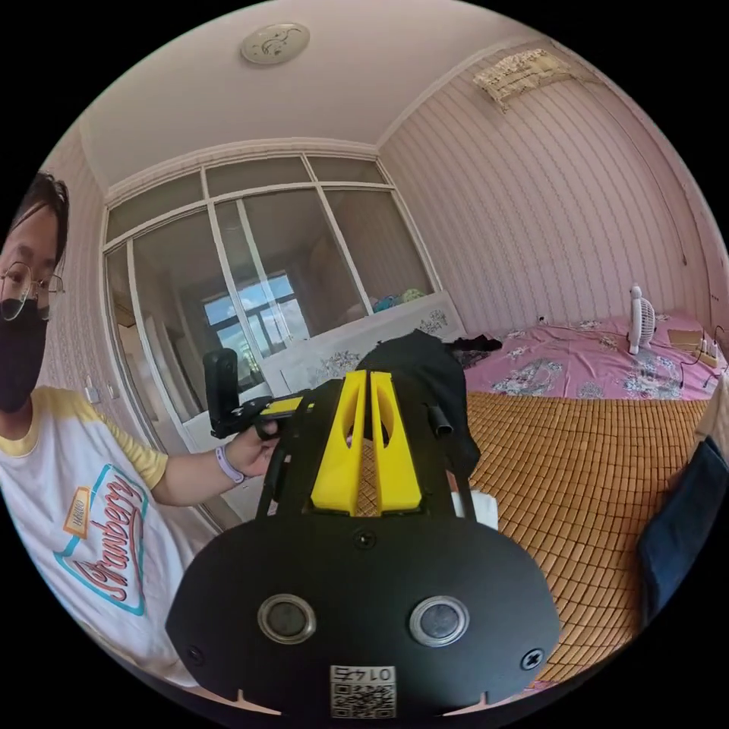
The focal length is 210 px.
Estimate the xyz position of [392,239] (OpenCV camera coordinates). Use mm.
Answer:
(273, -1362, 1955)

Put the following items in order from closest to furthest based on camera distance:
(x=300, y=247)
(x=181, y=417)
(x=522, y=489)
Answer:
(x=522, y=489) → (x=181, y=417) → (x=300, y=247)

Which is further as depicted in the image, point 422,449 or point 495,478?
point 495,478

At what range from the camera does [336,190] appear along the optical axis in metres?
1.658

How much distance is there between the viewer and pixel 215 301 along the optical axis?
138.3cm

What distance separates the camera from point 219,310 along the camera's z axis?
140.0cm

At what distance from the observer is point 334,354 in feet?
4.725

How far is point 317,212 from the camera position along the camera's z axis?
1.608 metres

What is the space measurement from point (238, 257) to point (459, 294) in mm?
2012

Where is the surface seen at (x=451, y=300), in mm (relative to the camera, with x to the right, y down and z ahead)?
(868, -721, 1993)

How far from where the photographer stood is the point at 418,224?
1895mm

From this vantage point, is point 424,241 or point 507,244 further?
point 424,241

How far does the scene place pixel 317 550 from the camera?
1.61 inches

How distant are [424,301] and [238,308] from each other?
1555 millimetres

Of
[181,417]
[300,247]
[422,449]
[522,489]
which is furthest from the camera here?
[300,247]

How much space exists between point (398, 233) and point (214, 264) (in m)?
1.791

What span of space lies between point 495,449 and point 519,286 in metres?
1.538

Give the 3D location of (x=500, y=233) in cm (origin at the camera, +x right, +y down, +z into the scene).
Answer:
(111.2, -113.5, 132.9)

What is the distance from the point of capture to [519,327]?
5.037ft

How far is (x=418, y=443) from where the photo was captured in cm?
7.5

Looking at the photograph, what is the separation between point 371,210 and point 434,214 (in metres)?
0.646

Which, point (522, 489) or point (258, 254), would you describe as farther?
point (258, 254)

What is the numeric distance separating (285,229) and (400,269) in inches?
45.79
